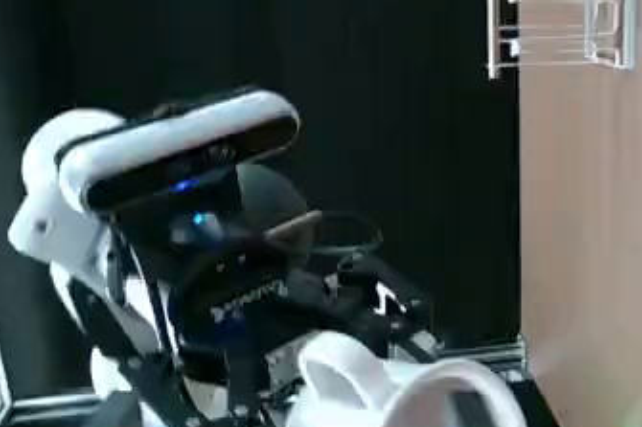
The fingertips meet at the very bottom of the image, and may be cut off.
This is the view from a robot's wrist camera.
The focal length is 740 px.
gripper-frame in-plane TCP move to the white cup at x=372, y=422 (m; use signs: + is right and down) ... (0.018, 0.031)
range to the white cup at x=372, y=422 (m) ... 0.215
